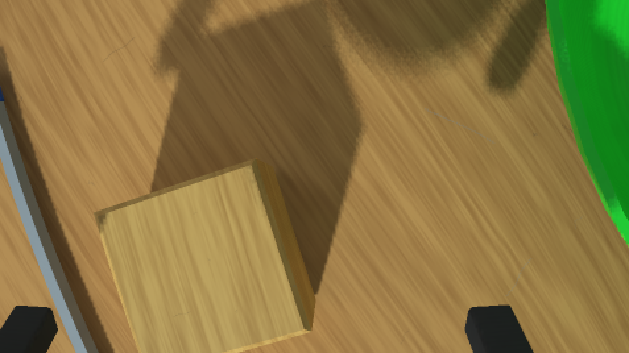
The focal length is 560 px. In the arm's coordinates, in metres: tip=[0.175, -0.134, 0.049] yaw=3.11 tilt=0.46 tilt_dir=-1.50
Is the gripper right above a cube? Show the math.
Cube: at (207, 268)
Going straight down, the gripper lands at: (260, 315)
Offset right in the picture ≈ -0.012 m
Offset up in the picture ≈ 0.011 m
Picture right, in the arm's axes = (cos(yaw), sin(yaw)) = (cos(3.11), sin(3.11)) = (-1.000, 0.032)
Picture up, in the arm's axes = (-sin(yaw), cos(yaw)) = (-0.032, -1.000)
Move = offset right · picture right + offset up · picture up = -0.012 · (-1.000, 0.032) + 0.011 · (-0.032, -1.000) = (0.012, -0.011) m
Goal = tip + move = (0.175, -0.134) + (0.012, -0.011) = (0.187, -0.145) m
Distance to move = √(0.012² + (-0.011)²) = 0.016 m
Lined up (within 0.02 m)? 0.016 < 0.02, so yes
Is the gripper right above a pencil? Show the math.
Pencil: at (49, 253)
Going straight down, the gripper lands at: (260, 315)
Offset right in the picture ≈ -0.074 m
Offset up in the picture ≈ 0.010 m
Picture right, in the arm's axes = (cos(yaw), sin(yaw)) = (cos(3.11), sin(3.11)) = (-1.000, 0.032)
Picture up, in the arm's axes = (-sin(yaw), cos(yaw)) = (-0.032, -1.000)
Move = offset right · picture right + offset up · picture up = -0.074 · (-1.000, 0.032) + 0.010 · (-0.032, -1.000) = (0.074, -0.012) m
Goal = tip + move = (0.175, -0.134) + (0.074, -0.012) = (0.249, -0.146) m
Distance to move = √(0.074² + (-0.012)²) = 0.075 m
Lined up (within 0.02 m)? 0.075 ≥ 0.02, so no
